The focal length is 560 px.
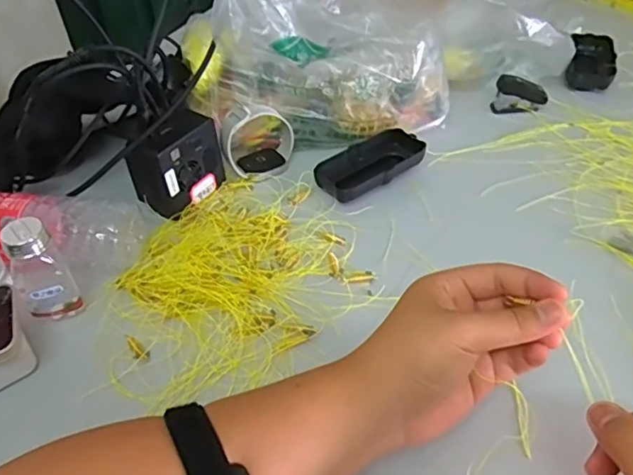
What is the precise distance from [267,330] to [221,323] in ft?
0.114

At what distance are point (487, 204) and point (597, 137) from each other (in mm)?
163

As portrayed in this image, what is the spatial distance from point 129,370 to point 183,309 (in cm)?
6.0

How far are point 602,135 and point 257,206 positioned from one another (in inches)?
14.26

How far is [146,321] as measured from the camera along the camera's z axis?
1.383 ft

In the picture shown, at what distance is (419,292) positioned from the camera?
0.343 metres

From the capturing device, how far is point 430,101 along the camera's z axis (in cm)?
58.3

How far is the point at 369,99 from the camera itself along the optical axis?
54.9 centimetres

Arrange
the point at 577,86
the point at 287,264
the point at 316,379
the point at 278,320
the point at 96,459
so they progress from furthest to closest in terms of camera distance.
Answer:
the point at 577,86 > the point at 287,264 > the point at 278,320 > the point at 316,379 > the point at 96,459

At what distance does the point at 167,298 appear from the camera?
1.432ft

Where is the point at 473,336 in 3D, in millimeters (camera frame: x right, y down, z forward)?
(83, 53, 302)

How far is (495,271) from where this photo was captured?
34.3 centimetres

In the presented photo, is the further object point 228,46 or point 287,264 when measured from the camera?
point 228,46

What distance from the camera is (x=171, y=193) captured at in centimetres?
50.0

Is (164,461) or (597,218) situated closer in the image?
(164,461)

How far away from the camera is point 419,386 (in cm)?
30.1

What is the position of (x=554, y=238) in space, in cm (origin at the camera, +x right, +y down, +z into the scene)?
(20.2, 0.1, 48.6)

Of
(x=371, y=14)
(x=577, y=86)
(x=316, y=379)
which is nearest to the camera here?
(x=316, y=379)

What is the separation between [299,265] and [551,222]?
0.223 m

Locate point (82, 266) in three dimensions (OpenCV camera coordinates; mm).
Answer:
(-200, 25, 473)

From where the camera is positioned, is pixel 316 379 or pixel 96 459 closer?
pixel 96 459

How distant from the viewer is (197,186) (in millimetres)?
525

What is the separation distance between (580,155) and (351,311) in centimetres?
30.4
